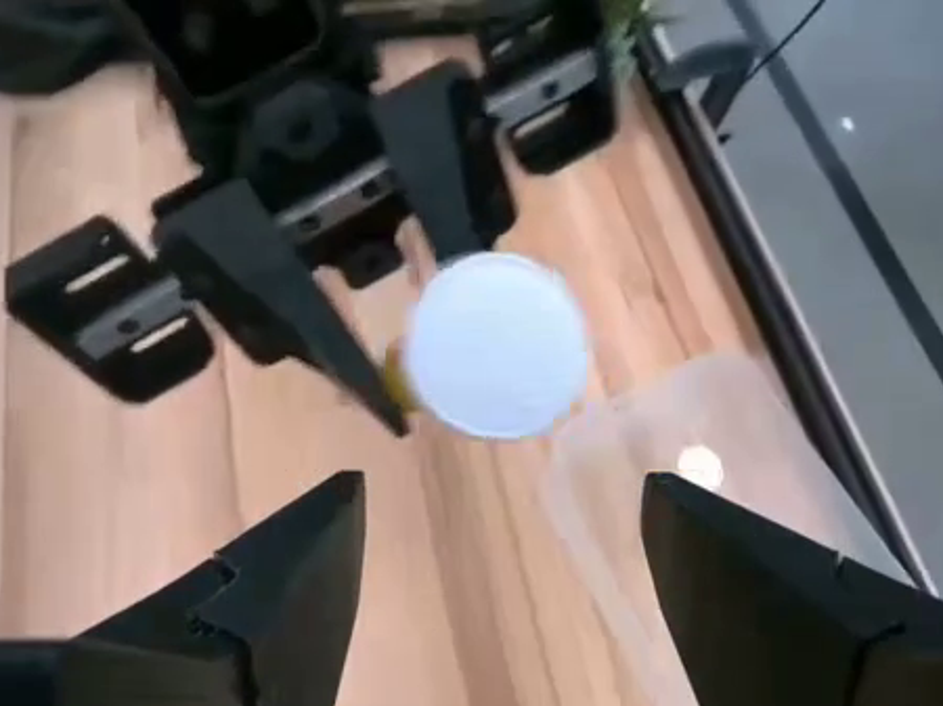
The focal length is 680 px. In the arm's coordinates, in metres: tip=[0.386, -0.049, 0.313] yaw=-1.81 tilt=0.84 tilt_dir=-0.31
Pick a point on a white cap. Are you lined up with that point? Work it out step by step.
White cap: pixel (497, 334)
Where the gripper would land, going straight down: (516, 497)
Offset right in the picture: about -0.008 m
Offset up in the picture: about 0.010 m
Picture right, in the arm's axes = (cos(yaw), sin(yaw)) = (cos(-1.81), sin(-1.81)) = (-0.237, -0.972)
Picture up, in the arm's axes = (-sin(yaw), cos(yaw)) = (0.972, -0.237)
Move = offset right * picture right + offset up * picture up = -0.008 * (-0.237, -0.972) + 0.010 * (0.972, -0.237) = (0.012, 0.005) m
Target = tip + move = (0.386, -0.049) + (0.012, 0.005) = (0.398, -0.044) m
Length of the move = sqrt(0.012^2 + 0.005^2) = 0.013 m
Lined up (within 0.02 m)? 0.013 < 0.02, so yes
